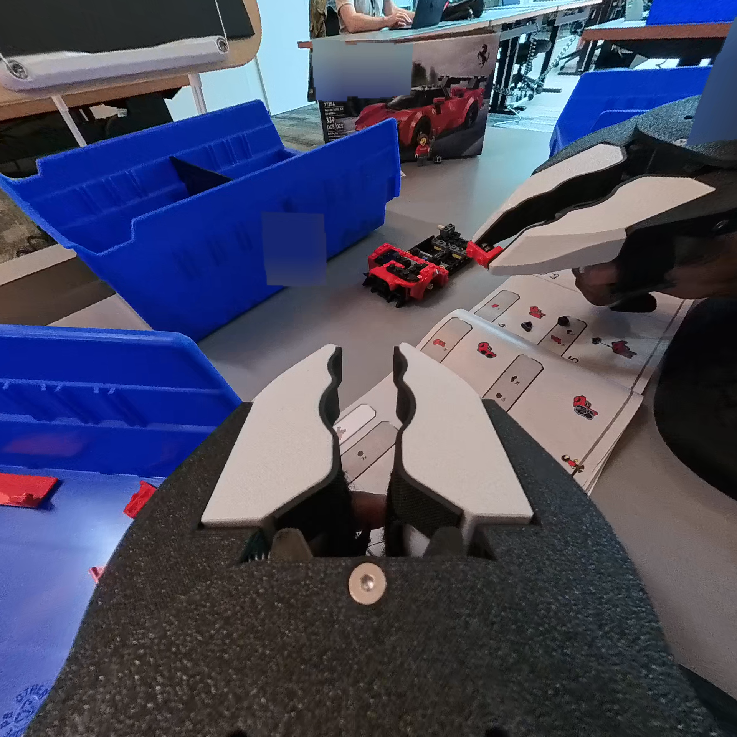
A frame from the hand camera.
hey which is further back, the surface at <492, 139> or the grey table at <303, 319>
Reply in plain English.
As for the surface at <492, 139> and the grey table at <303, 319>, the farther away is the surface at <492, 139>.

what is distance of the surface at <299, 5> to the camera
I need it in millimeters. Reply in plain English.
The depth of the surface at <299, 5> is 3764 millimeters.

300 millimeters: is the surface at <6, 536> farther than that from the camera? Reply YES or NO.
NO

Less than 400 millimeters from the camera: is that where the divided bin at <191, 223> is? Reply YES or NO.
YES

Checking: how far is the surface at <628, 453> from my camera right now, in millimeters? Reply in plain English.
The camera sees the surface at <628, 453> at a depth of 174 millimeters.

Check whether the distance from the camera to the surface at <73, 86> exceeds 120 millimeters. Reply YES or NO.
YES

Which is nearer to the camera, would you say: the surface at <2, 9> or the surface at <531, 29>? Reply in plain English.
In the comparison between the surface at <2, 9> and the surface at <531, 29>, the closer to the camera is the surface at <2, 9>.

